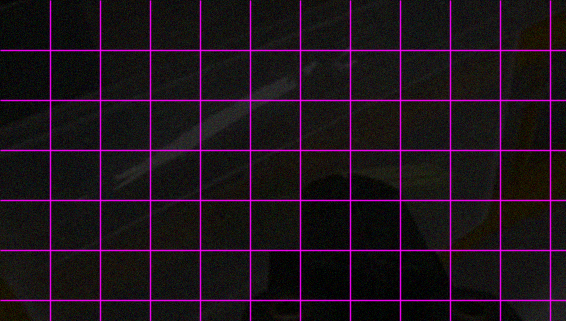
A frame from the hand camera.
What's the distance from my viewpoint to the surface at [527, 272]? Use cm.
29.0
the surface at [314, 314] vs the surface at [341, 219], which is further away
surface at [341, 219]
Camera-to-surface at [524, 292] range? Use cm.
28.0
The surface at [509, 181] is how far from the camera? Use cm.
31.0
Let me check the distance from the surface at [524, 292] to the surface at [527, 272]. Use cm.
1.5
